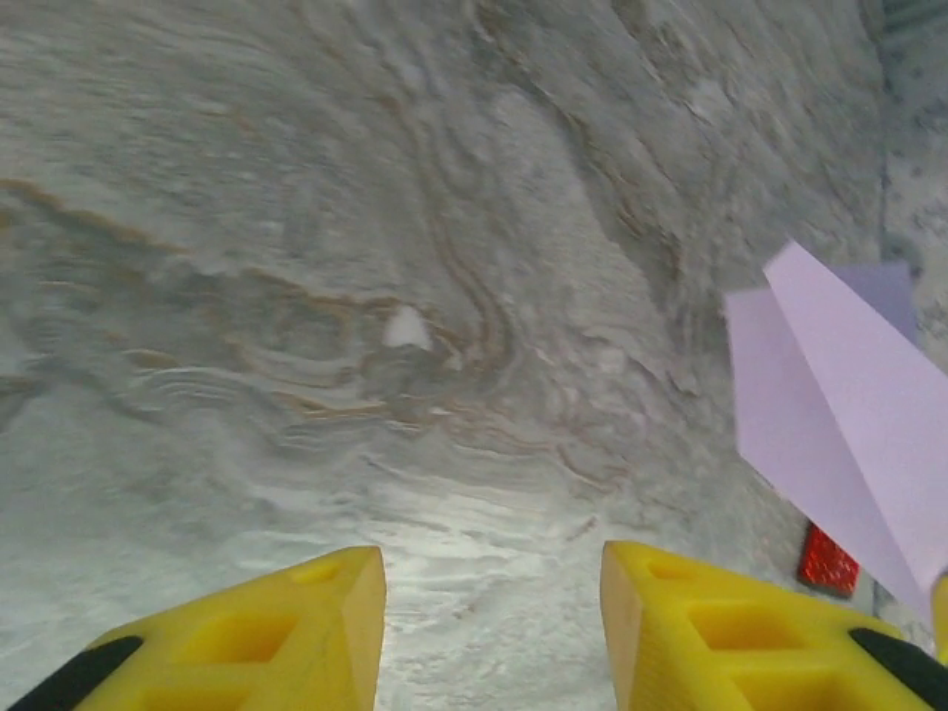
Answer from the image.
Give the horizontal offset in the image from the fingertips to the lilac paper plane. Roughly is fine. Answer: right: 7 inches
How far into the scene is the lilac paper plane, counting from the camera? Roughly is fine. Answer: 11 inches
